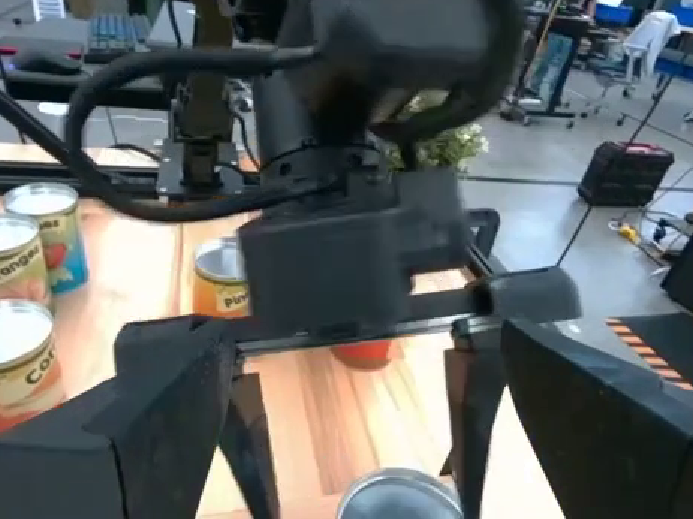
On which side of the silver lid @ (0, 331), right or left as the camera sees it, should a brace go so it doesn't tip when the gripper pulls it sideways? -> right
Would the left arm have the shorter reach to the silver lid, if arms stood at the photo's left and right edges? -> yes
